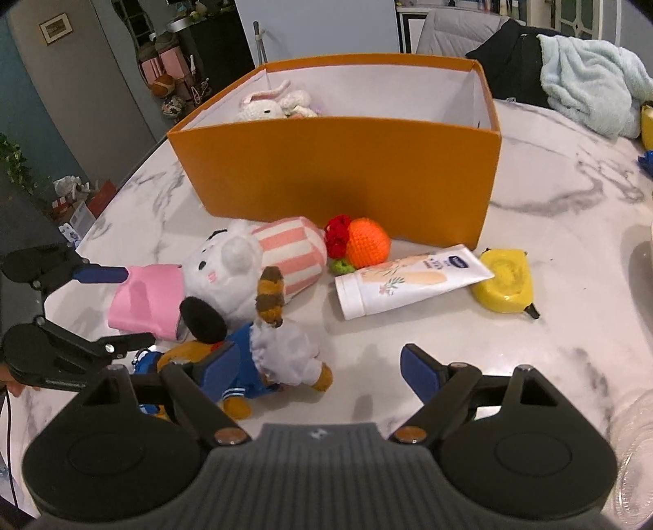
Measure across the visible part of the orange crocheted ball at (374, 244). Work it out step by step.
Physical size ≈ 3.4 cm
Edges: (347, 242), (390, 246)
Apparent size = √((390 − 347)² + (246 − 242)²) = 43 px
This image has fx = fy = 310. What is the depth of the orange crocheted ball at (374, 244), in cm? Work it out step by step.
Depth = focal length × physical size ÷ apparent size = 310 × 3.4 ÷ 43 = 24.5 cm
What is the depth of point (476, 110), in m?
0.283
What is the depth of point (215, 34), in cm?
221.5
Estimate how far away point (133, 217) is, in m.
0.389
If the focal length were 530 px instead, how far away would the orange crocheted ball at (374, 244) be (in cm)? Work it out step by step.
Depth = focal length × physical size ÷ apparent size = 530 × 3.4 ÷ 43 = 41.9 cm
